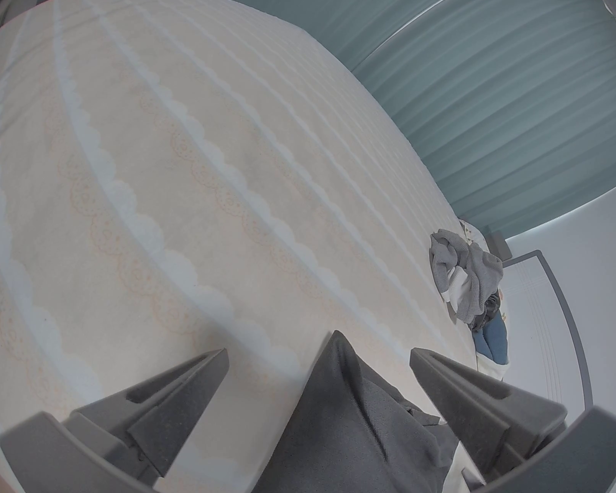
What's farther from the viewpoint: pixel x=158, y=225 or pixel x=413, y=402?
Pixel x=413, y=402.
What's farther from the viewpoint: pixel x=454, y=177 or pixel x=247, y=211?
Pixel x=454, y=177.
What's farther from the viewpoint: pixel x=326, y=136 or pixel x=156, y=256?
Pixel x=326, y=136.
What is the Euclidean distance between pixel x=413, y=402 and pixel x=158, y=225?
296 mm.
